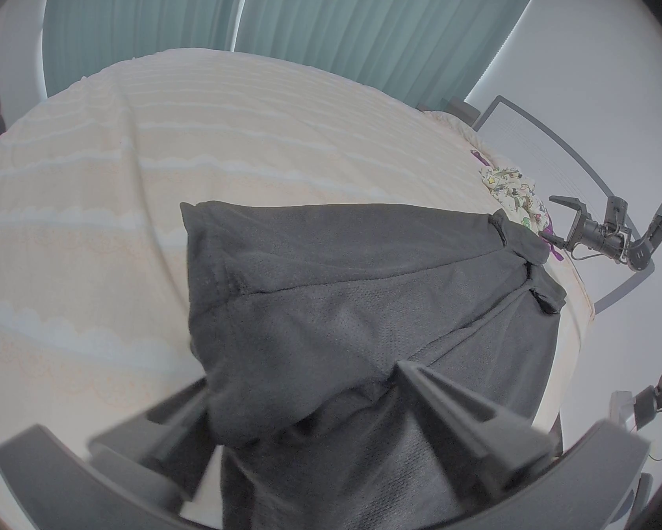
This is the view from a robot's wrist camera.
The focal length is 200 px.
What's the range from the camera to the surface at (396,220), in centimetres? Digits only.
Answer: 19.6
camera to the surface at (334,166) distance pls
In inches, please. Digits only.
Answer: 8.2
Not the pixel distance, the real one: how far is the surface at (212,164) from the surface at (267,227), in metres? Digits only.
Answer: 0.083
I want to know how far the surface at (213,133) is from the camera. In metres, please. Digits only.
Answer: 0.170
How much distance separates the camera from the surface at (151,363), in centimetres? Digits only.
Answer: 6.5
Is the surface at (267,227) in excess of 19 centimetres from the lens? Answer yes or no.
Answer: no
